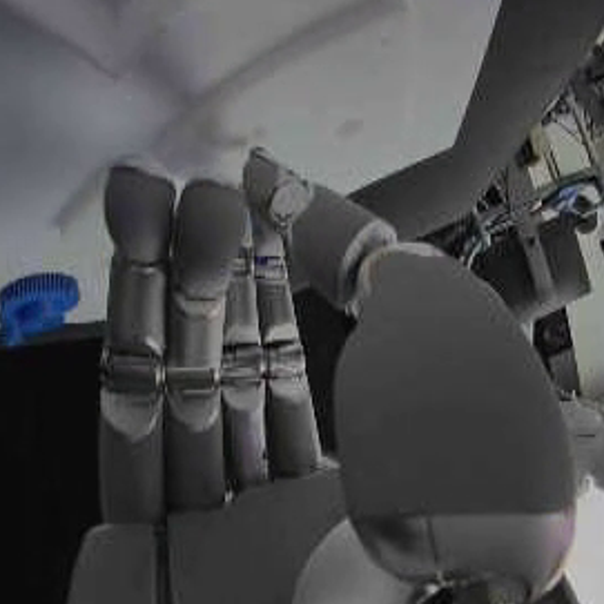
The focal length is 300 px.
Q1. Find the distance between point [560, 154] and the camera.
A1. 200.1cm

Q2. So how far away from us is point [435, 101] in this picture?
A2. 15.7cm

Q3. Does point [208, 121] or point [531, 250] sit farther from the camera?
A3. point [531, 250]

Q4. What's the camera depth reading for point [482, 108]?
A4. 18.3cm

Q5. From this vantage point, how far off is point [426, 130]?
A5. 18.9cm

Q6. Estimate the distance between the camera and point [377, 121].
A6. 15.8cm

